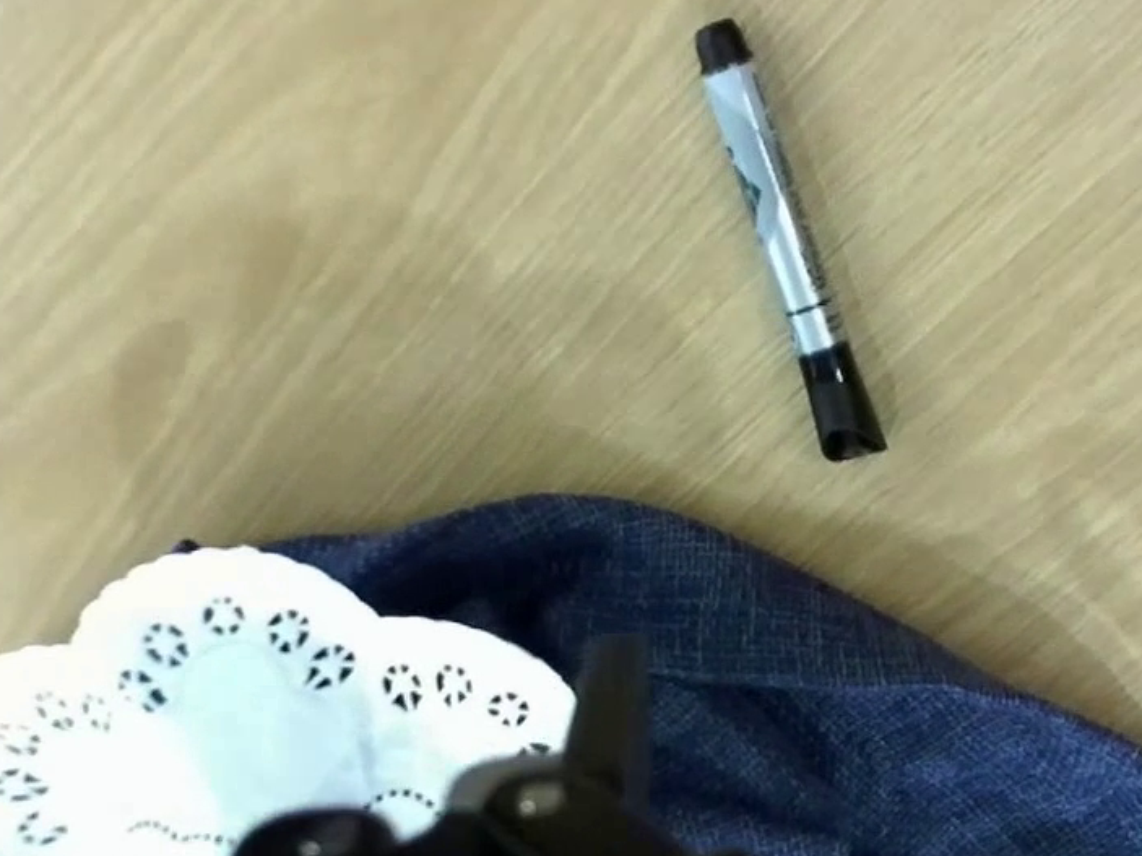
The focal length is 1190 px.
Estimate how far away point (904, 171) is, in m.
0.361
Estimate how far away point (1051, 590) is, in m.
0.403
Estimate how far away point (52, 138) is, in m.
0.371
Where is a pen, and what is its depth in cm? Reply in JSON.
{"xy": [850, 434], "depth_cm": 37.5}
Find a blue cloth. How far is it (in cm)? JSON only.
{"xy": [944, 804], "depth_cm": 42.7}
